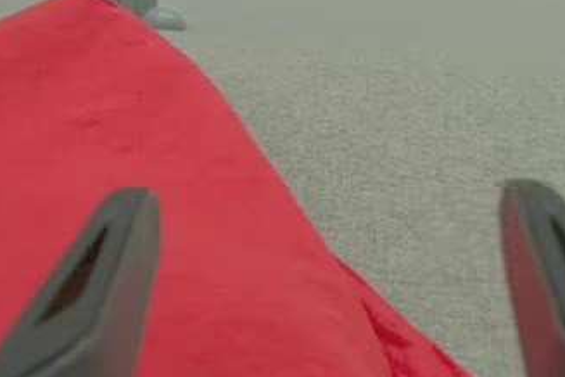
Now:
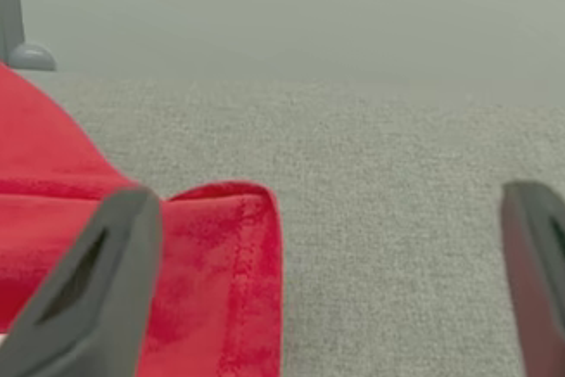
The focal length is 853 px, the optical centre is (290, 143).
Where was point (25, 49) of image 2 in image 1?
[157, 11]
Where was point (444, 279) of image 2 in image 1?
out of view
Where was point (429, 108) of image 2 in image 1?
out of view
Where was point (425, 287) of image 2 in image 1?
out of view
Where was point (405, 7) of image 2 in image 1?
out of view
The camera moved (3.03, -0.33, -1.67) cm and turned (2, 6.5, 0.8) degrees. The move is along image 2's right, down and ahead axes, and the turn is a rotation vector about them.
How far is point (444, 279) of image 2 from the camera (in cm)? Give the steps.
In image 1: out of view, so can't triangulate
Estimated depth ≈ 30.7 cm
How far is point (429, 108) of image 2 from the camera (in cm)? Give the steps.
In image 1: out of view, so can't triangulate
Estimated depth ≈ 43.2 cm
